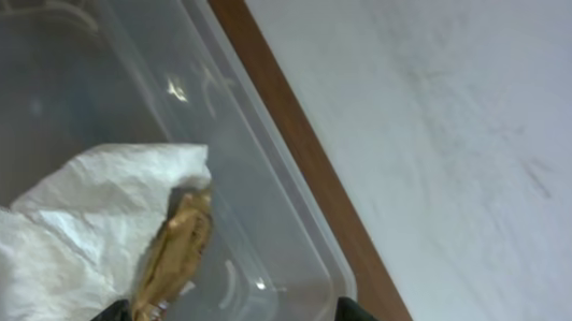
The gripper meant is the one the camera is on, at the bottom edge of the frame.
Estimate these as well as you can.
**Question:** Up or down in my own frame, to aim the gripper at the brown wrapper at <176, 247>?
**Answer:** down

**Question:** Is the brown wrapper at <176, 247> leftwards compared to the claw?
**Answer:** yes

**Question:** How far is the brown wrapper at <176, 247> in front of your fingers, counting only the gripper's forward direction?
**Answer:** 12.3 cm

